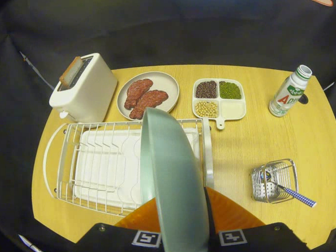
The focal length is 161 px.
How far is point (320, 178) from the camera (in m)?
0.340
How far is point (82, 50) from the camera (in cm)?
49.8
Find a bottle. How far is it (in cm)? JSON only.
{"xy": [290, 91], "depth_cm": 33.8}
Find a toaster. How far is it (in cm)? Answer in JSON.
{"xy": [85, 87], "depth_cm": 34.4}
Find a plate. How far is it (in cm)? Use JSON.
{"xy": [172, 185], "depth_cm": 7.9}
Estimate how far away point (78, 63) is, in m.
0.353
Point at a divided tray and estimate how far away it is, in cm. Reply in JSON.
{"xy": [218, 98], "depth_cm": 46.6}
